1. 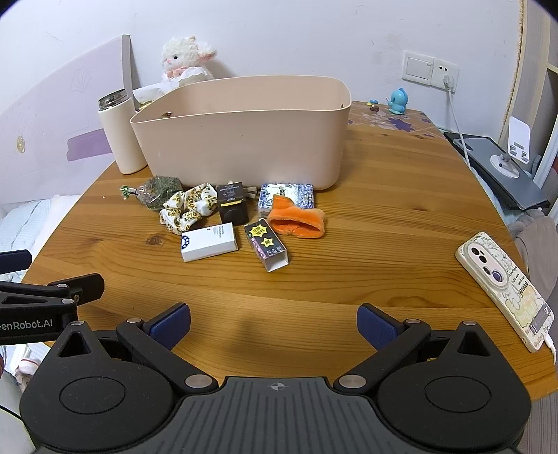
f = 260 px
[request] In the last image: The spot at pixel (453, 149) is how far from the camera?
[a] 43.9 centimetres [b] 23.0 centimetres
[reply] [a] 43.9 centimetres
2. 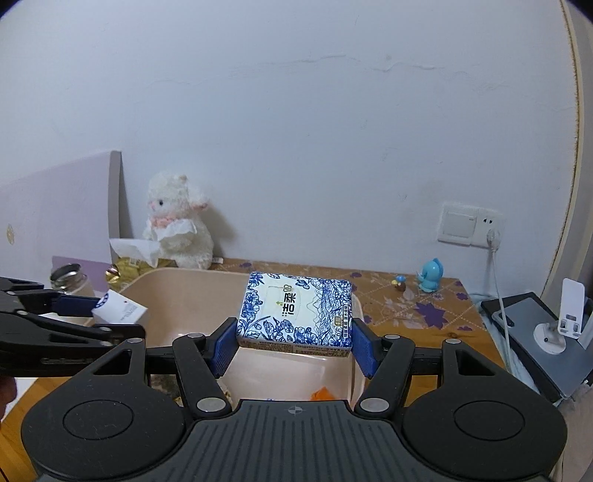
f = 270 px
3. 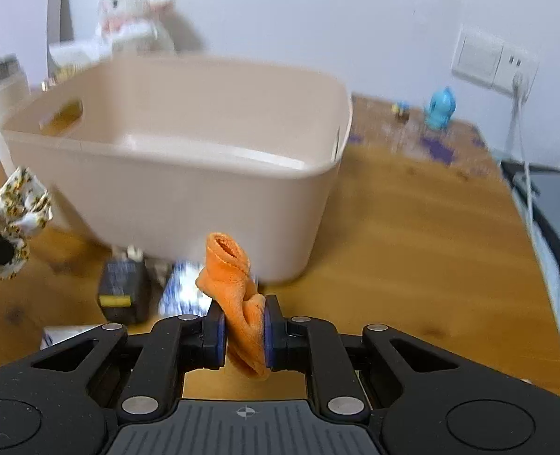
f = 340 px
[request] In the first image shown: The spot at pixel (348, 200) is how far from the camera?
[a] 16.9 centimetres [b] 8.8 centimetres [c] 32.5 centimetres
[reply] [c] 32.5 centimetres
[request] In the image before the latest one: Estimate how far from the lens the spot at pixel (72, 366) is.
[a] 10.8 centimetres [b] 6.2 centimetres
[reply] [a] 10.8 centimetres
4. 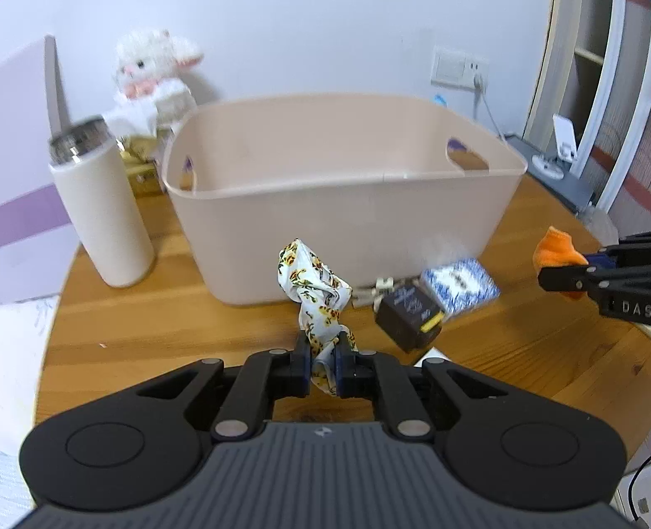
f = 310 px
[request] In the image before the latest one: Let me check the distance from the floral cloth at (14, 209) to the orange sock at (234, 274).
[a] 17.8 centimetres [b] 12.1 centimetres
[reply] [a] 17.8 centimetres
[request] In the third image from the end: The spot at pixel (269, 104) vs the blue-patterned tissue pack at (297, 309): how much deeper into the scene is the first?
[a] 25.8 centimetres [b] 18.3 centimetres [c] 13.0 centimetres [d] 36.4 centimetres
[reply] [d] 36.4 centimetres
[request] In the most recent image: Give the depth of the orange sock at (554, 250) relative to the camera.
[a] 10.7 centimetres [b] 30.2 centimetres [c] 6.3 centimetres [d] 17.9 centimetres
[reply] [d] 17.9 centimetres
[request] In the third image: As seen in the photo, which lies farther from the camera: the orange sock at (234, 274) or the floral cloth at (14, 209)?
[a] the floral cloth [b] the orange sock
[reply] [a] the floral cloth
